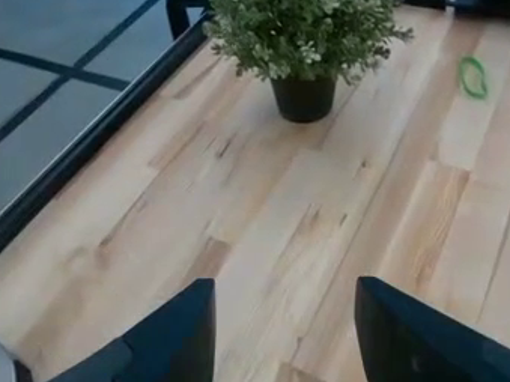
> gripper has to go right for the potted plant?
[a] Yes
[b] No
a
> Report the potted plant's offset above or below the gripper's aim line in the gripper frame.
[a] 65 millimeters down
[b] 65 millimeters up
b
